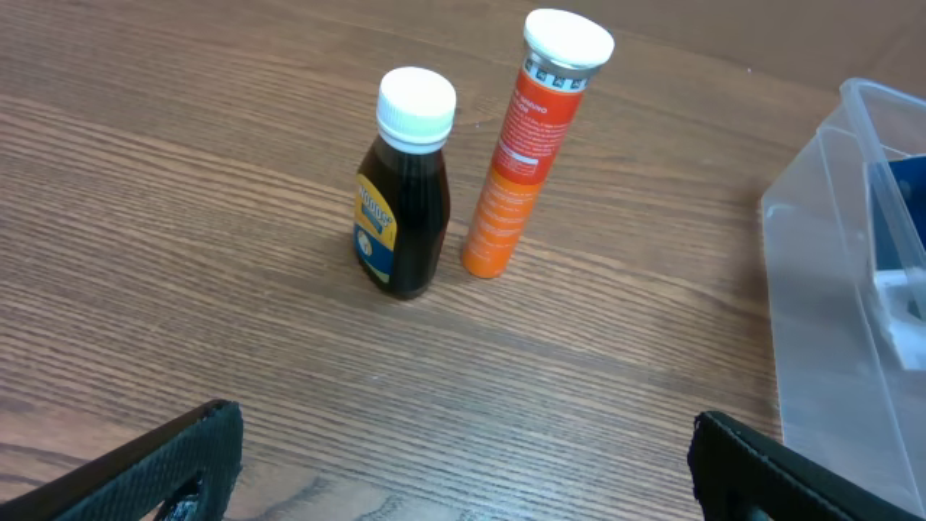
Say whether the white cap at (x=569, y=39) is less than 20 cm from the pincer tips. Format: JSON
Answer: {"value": true}
